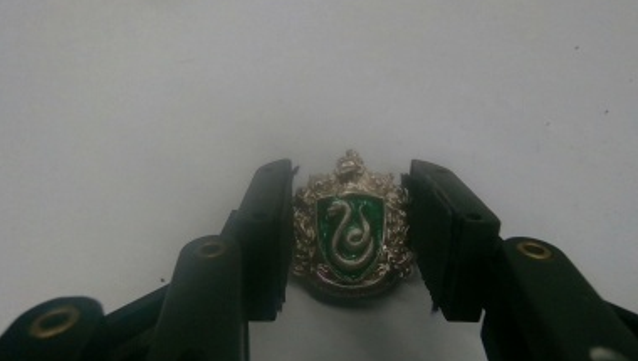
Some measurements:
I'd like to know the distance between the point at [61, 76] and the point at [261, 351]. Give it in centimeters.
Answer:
approx 13.0 centimeters
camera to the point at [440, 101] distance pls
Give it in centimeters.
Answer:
13.7 centimeters.
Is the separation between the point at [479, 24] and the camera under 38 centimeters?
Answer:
Yes.
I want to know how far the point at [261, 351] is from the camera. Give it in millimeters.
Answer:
The point at [261, 351] sits about 97 millimeters away.
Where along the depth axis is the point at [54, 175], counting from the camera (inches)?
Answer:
Around 4.8 inches.
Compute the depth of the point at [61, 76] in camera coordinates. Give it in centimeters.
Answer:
14.3 centimeters or so.
